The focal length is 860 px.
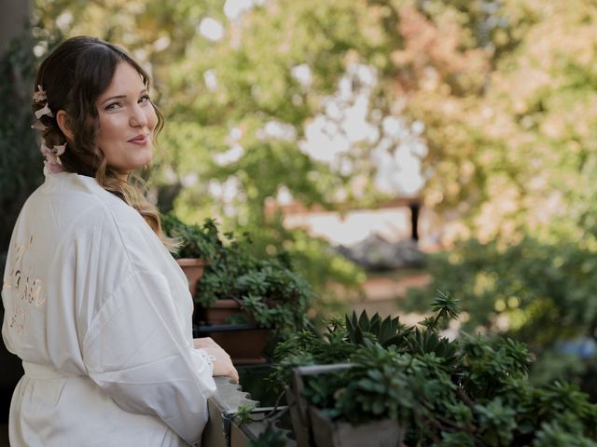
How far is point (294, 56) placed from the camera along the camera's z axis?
7.38m

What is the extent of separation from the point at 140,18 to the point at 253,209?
2.91 meters

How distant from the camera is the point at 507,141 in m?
7.86

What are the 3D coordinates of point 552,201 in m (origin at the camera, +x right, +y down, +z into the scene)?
(2.20, -0.19, 7.45)

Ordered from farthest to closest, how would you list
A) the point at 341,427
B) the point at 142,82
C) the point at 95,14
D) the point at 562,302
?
the point at 95,14 → the point at 562,302 → the point at 142,82 → the point at 341,427

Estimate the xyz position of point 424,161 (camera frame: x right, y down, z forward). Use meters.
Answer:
(1.38, -0.68, 9.39)

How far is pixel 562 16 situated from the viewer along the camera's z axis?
7.50 m

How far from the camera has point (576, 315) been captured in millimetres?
6984

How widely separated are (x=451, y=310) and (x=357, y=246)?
11.6 metres

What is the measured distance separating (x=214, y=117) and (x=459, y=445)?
669 cm

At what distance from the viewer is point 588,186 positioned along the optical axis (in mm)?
7199

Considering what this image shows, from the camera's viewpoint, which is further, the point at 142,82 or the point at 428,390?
the point at 142,82

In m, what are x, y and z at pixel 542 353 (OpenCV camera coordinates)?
(2.05, 1.09, 7.23)

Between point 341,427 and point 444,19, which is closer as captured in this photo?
point 341,427

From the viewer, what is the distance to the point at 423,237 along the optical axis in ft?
45.2

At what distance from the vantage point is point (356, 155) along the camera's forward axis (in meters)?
8.18

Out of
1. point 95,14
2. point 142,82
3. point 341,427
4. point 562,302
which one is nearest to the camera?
point 341,427

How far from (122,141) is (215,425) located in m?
0.60

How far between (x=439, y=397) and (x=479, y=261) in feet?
19.8

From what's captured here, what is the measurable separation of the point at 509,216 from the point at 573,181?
729mm

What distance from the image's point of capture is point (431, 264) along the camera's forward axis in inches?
297

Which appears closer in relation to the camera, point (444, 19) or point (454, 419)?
point (454, 419)

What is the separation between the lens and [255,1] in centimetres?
752
